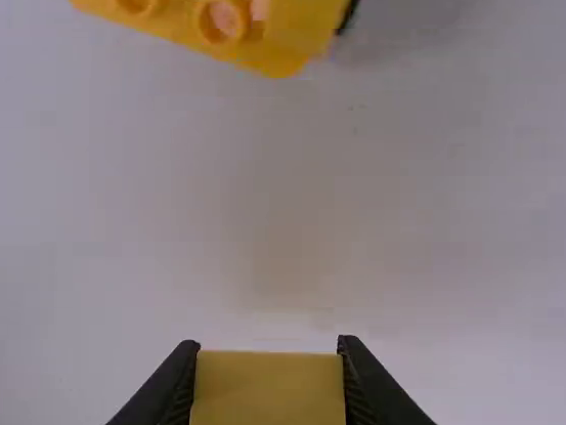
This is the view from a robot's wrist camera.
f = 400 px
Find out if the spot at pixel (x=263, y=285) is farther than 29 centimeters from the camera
No
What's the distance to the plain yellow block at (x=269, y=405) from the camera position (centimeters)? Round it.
Around 8 centimeters
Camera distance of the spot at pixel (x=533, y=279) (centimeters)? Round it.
Around 13 centimeters
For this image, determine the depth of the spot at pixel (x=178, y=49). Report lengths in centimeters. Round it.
Around 10 centimeters
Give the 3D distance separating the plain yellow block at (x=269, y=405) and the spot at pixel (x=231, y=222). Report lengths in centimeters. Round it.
Around 6 centimeters
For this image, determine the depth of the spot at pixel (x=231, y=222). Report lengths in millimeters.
Around 126 millimeters
